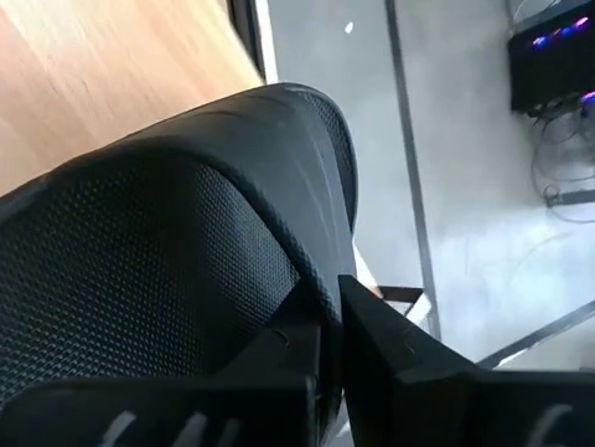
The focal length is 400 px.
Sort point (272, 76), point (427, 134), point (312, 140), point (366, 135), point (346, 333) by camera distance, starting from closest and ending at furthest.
point (346, 333)
point (312, 140)
point (272, 76)
point (366, 135)
point (427, 134)

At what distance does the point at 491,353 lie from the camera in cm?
213.2

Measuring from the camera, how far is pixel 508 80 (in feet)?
7.965

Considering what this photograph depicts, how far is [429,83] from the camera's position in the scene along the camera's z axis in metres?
1.969

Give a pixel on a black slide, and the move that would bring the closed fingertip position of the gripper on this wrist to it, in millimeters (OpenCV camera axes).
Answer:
[136,248], offset (-52, -12, -3)

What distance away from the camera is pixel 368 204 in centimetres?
167.9

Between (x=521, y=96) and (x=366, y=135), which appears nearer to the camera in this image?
(x=366, y=135)

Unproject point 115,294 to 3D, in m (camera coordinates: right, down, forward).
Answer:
(-0.047, 0.019, 0.104)

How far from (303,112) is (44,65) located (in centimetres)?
10.2

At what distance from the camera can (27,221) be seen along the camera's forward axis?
0.092 meters

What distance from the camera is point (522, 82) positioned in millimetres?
2466

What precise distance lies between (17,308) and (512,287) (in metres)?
2.586

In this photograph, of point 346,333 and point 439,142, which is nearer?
point 346,333

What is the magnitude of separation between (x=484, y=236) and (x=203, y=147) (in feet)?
7.591

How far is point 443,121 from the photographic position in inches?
79.40

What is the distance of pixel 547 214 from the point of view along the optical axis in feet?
8.530

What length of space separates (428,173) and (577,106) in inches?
50.08

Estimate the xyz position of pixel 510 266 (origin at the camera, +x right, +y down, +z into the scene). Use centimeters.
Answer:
(121.4, 24.4, 229.9)
